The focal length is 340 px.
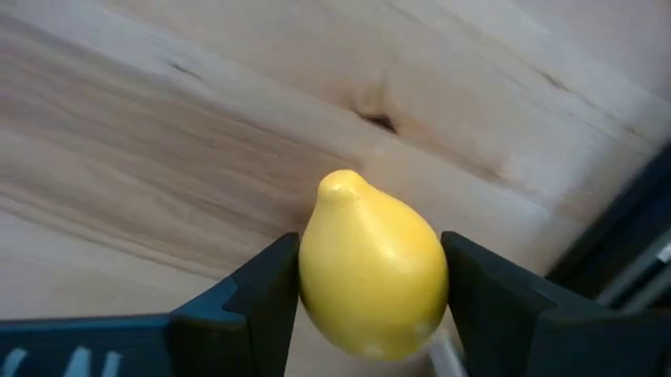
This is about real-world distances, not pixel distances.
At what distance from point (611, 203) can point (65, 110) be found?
18.2cm

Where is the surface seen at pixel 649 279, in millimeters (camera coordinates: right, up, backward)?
(106, -30, -115)

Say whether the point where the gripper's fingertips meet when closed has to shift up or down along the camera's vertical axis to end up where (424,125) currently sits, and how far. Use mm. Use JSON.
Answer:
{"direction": "up", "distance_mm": 39}

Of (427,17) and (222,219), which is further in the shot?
(222,219)

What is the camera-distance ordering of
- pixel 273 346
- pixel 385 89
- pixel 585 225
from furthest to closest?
1. pixel 585 225
2. pixel 385 89
3. pixel 273 346

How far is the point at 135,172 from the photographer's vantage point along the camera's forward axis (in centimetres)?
10.6

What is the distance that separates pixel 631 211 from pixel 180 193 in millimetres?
154

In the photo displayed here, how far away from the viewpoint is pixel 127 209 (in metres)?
0.112

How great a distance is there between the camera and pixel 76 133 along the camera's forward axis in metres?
0.100

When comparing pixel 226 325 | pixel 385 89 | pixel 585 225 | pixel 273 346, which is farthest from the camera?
pixel 585 225

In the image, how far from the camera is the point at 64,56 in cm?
9.1

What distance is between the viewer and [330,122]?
0.338 ft

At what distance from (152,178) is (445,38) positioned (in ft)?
0.321

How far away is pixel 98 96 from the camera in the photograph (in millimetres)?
96

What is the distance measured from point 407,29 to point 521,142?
0.053 metres

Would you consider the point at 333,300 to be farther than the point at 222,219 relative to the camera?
No

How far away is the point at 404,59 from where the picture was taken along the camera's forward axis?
96 mm

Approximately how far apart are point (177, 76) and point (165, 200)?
0.041 meters

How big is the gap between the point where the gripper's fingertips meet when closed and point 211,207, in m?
0.055

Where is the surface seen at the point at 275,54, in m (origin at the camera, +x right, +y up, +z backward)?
(-0.017, 0.037, -0.094)

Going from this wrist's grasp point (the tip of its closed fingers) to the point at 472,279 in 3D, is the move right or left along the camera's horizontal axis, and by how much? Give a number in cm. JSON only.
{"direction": "right", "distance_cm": 2.2}

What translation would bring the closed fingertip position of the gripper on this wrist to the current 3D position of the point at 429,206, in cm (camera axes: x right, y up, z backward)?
(2.1, 1.3, -0.9)

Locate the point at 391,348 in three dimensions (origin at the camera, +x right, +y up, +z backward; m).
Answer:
(0.014, -0.041, -0.089)

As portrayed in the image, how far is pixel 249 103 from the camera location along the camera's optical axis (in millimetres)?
99

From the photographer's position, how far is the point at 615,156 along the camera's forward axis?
114mm

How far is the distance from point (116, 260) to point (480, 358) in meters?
0.121

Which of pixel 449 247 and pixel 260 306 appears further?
pixel 449 247
